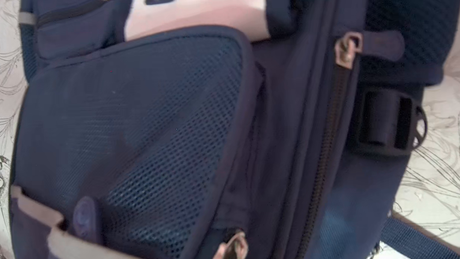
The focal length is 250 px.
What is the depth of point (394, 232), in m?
0.204
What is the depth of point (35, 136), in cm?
19.2
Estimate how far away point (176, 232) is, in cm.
9.1
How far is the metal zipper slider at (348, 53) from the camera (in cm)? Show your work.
Physical size ≈ 1.4 cm
Edges: (348, 31), (348, 68)
Apparent size = 68 − 31 = 37 px
Depth = focal length × physical size / apparent size = 250 × 1.4 / 37 = 9.5 cm
